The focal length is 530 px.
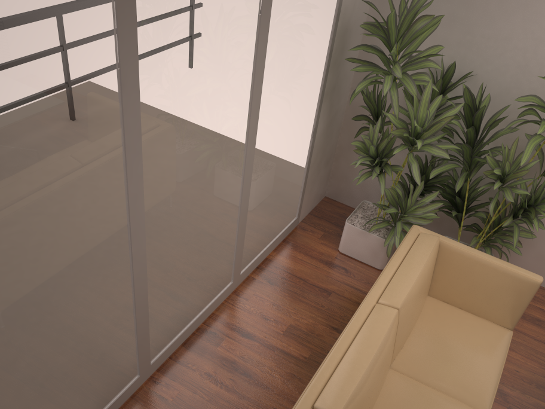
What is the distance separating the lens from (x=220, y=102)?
2.74 meters

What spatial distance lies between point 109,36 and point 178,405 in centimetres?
212

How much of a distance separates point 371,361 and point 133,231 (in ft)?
4.21

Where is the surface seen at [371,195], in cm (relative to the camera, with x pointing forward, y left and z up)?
(488, -91, 8)

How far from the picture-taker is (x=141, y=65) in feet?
6.93

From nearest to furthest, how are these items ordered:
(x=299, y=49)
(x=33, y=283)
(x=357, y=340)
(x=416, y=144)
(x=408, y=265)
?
(x=33, y=283), (x=357, y=340), (x=408, y=265), (x=299, y=49), (x=416, y=144)

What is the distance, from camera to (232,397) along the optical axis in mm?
3153

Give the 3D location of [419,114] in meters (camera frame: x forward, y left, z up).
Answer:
(3.44, -0.93, 0.57)

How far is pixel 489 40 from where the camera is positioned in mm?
3851

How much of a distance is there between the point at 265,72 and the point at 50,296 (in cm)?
169

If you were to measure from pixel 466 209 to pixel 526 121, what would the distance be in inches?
41.0

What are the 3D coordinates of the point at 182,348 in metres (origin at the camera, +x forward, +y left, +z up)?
(3.41, 0.60, -0.95)

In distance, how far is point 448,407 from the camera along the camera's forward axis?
9.18 feet

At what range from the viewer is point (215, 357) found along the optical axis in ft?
11.1

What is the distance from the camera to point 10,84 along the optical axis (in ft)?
5.32

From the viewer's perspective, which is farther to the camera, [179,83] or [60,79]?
[179,83]

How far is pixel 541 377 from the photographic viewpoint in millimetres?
3602

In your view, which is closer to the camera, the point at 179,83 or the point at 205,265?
the point at 179,83

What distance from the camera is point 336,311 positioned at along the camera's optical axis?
388cm

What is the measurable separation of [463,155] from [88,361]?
272cm

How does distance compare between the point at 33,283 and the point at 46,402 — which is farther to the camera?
the point at 46,402

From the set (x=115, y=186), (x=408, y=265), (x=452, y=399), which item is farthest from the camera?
(x=408, y=265)

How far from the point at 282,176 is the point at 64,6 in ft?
7.70
